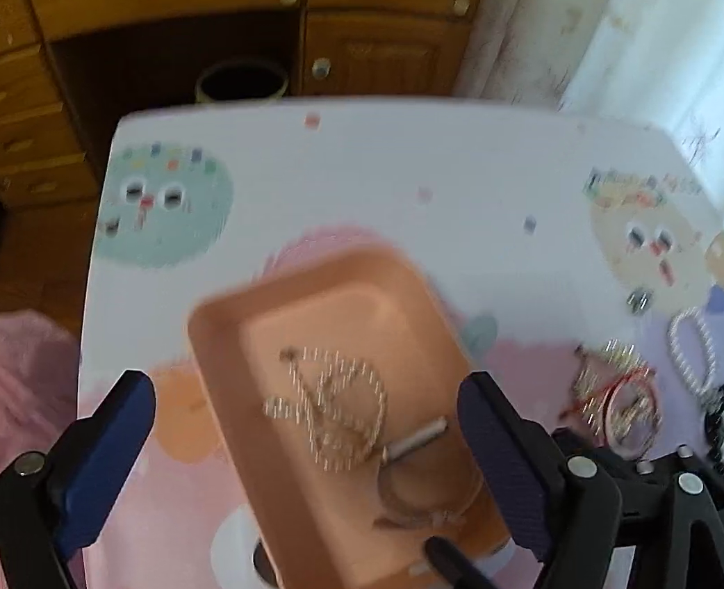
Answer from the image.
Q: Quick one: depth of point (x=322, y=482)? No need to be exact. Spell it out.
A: Twenty-two centimetres.
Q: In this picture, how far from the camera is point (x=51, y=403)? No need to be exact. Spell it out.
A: Thirty-nine centimetres.
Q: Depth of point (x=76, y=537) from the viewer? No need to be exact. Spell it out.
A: Six centimetres.
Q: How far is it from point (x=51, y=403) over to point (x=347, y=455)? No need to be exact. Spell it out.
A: Thirty-eight centimetres.
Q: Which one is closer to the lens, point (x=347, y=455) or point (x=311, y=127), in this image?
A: Point (x=347, y=455).
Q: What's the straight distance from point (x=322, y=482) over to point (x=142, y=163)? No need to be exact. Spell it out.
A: Twenty-seven centimetres.
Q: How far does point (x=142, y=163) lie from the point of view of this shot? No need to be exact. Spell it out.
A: Thirty centimetres.
